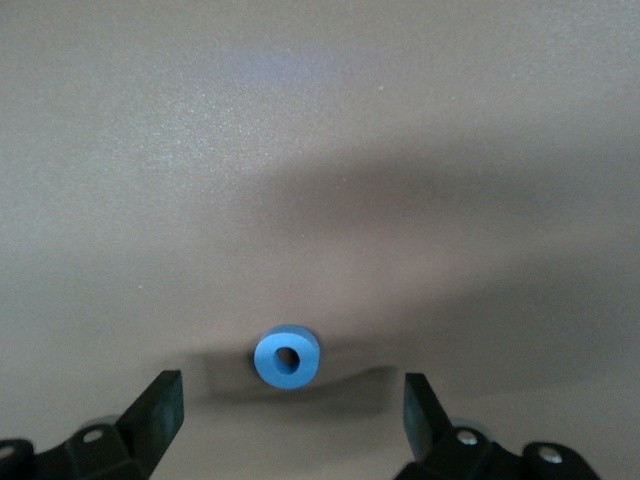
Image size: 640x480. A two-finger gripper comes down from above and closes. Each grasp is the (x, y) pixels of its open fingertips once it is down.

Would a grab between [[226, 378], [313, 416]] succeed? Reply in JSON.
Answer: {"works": false, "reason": "misses"}

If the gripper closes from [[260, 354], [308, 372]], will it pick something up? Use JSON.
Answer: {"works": false, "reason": "too_narrow"}

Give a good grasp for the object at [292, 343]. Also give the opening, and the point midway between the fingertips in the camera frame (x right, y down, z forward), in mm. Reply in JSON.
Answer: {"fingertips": [[232, 335], [344, 369]], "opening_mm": 47, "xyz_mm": [-14, 45, 156]}

